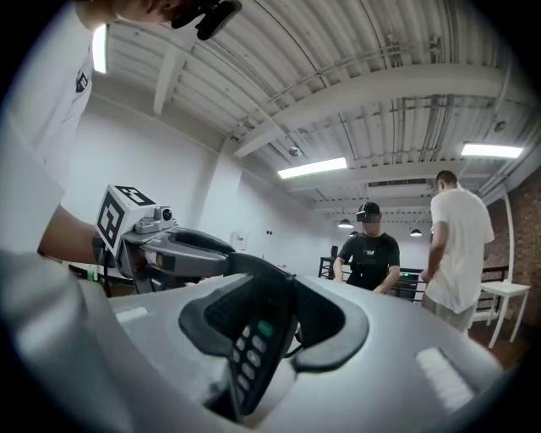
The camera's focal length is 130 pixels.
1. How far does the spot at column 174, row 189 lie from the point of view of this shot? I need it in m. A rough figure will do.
1.74 m
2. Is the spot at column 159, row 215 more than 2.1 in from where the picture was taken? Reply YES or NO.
YES
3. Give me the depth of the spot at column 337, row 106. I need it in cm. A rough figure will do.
102 cm
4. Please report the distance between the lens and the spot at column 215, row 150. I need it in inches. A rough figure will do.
84 in
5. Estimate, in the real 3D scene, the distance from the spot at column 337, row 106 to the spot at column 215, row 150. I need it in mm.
2102 mm
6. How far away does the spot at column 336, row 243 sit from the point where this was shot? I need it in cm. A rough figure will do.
514 cm
